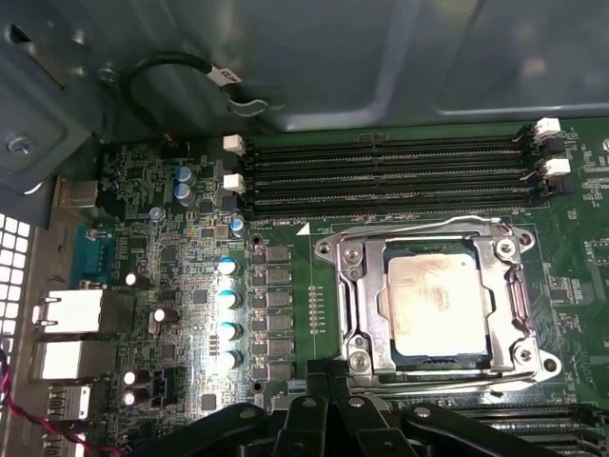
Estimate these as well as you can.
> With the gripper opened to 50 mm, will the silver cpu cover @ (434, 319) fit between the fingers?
No.
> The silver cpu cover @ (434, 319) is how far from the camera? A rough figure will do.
Roughly 162 mm.
